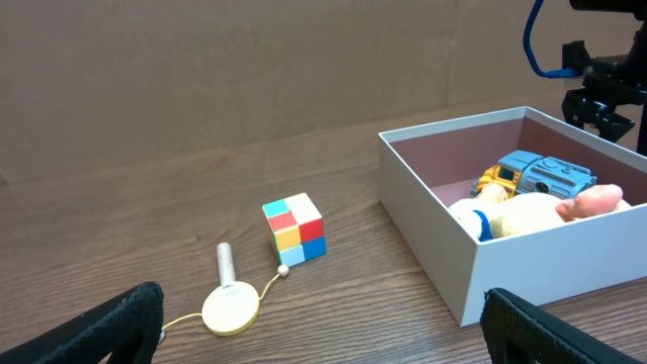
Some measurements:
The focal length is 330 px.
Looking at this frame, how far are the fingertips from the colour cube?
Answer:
9.1 inches
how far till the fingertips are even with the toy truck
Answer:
8.9 inches
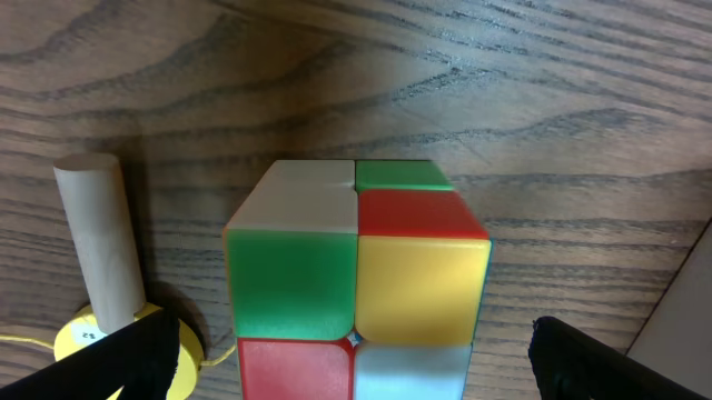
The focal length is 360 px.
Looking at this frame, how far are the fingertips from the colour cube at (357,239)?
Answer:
1.6 inches
